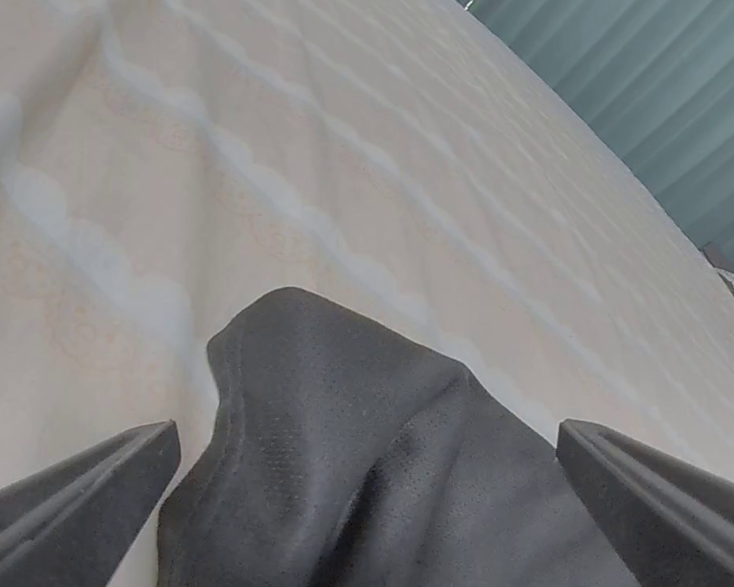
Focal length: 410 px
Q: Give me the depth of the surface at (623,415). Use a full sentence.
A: From the viewpoint of this photo, the surface at (623,415) is 0.246m away.
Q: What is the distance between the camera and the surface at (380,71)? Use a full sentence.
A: The distance from the camera to the surface at (380,71) comes out to 0.302m.
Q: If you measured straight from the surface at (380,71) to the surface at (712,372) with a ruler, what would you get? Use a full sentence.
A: Between the surface at (380,71) and the surface at (712,372), the distance is 0.562m.
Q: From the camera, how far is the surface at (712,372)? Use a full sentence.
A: The z-distance from the camera to the surface at (712,372) is 0.457m.
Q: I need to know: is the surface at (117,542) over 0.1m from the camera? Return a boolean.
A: false
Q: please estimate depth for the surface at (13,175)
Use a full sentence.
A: The surface at (13,175) lies at roughly 0.097m from the camera.
